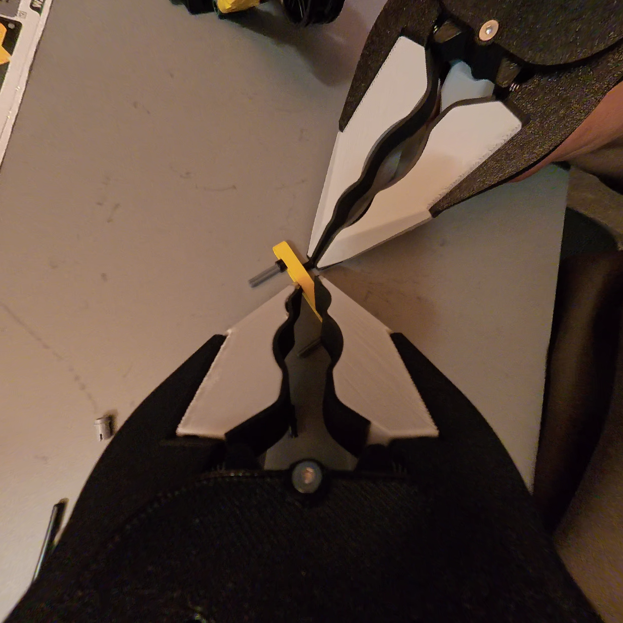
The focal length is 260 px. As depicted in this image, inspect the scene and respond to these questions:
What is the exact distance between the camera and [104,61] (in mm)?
153

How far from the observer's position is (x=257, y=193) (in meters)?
0.161

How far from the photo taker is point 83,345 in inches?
4.96

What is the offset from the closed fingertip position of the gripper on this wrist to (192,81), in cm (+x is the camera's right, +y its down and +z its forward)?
(-7.5, -13.0, 1.1)

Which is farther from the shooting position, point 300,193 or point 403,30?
point 300,193

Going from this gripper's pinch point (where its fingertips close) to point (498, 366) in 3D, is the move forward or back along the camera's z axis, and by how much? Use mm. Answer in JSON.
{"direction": "forward", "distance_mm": 25}

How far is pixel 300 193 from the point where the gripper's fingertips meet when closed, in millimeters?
64

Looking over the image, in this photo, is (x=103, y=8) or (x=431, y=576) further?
(x=103, y=8)

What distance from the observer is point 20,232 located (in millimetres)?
128

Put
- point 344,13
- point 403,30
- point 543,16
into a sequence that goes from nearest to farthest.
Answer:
point 543,16 < point 403,30 < point 344,13

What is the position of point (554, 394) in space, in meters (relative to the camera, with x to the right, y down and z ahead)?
(0.164, 0.056, 0.177)

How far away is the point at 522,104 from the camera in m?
0.095

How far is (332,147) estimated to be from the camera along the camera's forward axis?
0.179 m

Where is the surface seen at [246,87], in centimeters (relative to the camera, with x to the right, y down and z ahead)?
(-4.3, -14.7, 17.2)

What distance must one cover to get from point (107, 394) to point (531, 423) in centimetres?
25.2

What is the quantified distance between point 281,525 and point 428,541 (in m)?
0.025

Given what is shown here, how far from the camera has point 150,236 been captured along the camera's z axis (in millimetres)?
142

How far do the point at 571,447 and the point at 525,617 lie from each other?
7.30 inches

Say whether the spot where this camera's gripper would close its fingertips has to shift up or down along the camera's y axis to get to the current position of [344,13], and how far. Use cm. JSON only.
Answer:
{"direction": "up", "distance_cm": 21.8}

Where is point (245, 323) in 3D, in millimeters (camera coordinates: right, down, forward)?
(-26, 4, 102)

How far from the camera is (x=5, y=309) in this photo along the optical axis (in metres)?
0.122

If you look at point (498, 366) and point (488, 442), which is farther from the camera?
point (498, 366)

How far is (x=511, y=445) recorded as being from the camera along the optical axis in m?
0.169

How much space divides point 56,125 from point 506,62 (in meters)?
0.213

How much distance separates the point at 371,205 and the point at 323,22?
0.323 ft

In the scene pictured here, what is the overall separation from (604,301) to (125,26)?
0.366 m

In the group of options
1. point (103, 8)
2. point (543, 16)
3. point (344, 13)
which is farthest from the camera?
point (344, 13)
